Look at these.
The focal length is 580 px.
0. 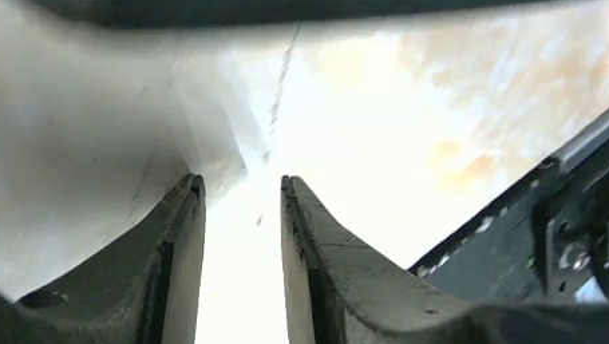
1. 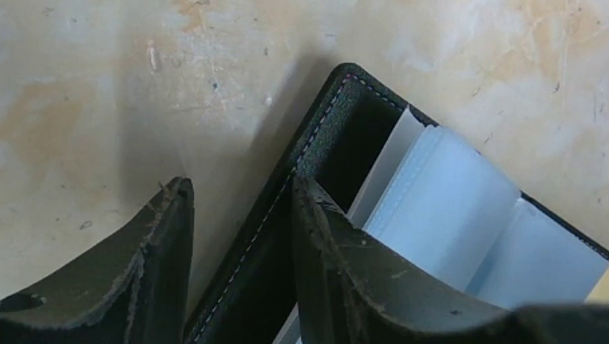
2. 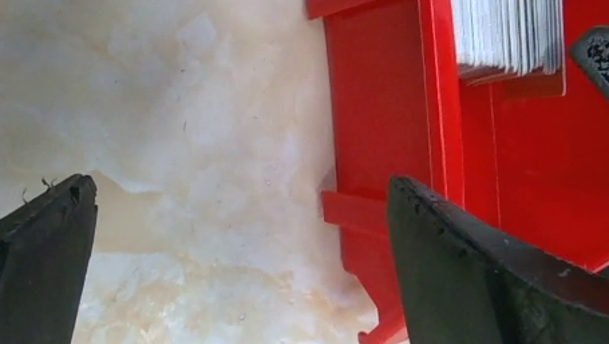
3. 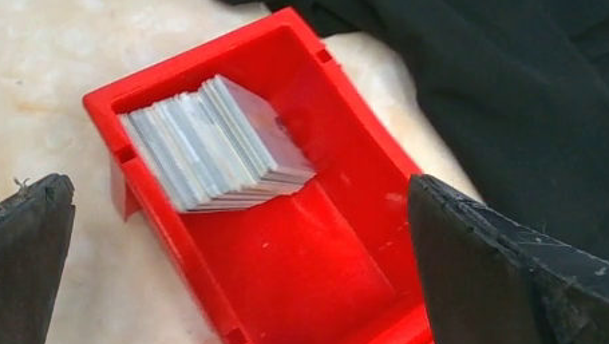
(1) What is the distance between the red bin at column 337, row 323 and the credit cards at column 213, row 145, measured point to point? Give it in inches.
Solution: 4.9 inches
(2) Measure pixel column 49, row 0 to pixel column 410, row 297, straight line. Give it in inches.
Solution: 11.1 inches
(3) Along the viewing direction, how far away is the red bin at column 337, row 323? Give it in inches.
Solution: 12.6 inches
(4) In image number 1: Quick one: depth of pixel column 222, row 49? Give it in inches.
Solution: 5.8 inches
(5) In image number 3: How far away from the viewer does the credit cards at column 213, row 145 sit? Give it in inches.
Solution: 10.2 inches
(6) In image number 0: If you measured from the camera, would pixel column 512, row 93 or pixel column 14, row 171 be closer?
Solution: Pixel column 14, row 171
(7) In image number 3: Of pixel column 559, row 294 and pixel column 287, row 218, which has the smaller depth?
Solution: Pixel column 559, row 294
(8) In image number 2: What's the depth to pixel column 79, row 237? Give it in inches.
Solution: 5.1 inches
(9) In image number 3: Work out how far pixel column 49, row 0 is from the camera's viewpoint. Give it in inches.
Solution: 13.7 inches
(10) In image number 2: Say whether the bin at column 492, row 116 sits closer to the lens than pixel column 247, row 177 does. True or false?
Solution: False
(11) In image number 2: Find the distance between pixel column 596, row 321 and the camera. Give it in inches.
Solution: 2.7 inches
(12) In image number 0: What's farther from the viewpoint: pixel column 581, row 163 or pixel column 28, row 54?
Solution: Pixel column 581, row 163
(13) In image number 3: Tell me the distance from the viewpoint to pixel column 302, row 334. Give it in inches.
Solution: 12.3 inches
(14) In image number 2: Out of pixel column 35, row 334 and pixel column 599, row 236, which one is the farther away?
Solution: Pixel column 599, row 236
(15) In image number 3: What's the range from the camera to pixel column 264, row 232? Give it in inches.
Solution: 12.9 inches
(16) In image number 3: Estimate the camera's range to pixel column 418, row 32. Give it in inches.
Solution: 14.3 inches
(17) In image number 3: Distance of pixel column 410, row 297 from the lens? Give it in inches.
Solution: 12.6 inches
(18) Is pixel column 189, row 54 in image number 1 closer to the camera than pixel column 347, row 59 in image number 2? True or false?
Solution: True
